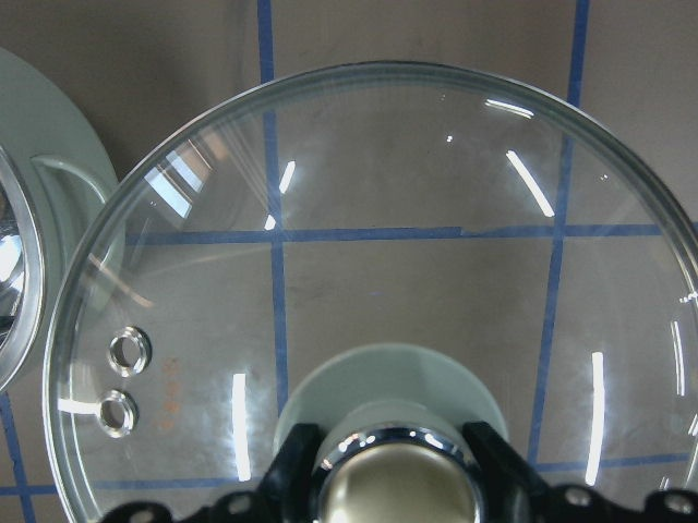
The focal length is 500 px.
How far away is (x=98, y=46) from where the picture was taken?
36.3 centimetres

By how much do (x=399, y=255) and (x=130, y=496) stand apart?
28.2cm

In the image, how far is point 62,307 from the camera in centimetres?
20.0

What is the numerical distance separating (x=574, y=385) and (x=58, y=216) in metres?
0.39

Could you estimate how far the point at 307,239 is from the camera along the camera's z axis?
0.41m

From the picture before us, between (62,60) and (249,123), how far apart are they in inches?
10.08

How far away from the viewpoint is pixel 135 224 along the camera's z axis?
21.1 cm

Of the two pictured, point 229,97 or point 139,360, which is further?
point 229,97

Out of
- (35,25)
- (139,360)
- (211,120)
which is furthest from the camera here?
(35,25)

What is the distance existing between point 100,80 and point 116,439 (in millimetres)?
276

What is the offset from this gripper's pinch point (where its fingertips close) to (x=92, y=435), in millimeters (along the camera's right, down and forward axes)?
(-118, 12, 44)

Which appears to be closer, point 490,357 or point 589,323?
point 589,323

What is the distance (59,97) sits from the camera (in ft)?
1.08

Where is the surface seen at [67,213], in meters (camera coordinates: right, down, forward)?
(-0.164, -0.026, 0.286)

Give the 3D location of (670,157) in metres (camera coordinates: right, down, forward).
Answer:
(0.257, -0.082, 0.410)

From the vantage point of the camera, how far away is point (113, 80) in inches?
14.56

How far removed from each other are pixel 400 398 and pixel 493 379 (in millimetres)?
333

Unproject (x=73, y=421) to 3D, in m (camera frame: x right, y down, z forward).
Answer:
(-0.113, 0.065, 0.201)

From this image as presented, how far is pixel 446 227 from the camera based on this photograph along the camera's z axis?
1.384ft

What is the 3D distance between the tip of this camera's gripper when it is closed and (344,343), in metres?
0.27

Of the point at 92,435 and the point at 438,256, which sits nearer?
the point at 92,435

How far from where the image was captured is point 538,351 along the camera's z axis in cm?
43.4

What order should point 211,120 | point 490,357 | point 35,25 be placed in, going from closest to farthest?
point 211,120
point 35,25
point 490,357

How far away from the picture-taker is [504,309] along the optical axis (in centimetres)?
43.7

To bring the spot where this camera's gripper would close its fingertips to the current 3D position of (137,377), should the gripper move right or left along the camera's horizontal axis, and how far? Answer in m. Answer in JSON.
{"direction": "left", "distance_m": 0.106}

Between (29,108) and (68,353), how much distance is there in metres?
0.17

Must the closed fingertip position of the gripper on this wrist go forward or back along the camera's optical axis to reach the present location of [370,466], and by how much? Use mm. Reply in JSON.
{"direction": "back", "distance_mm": 39}
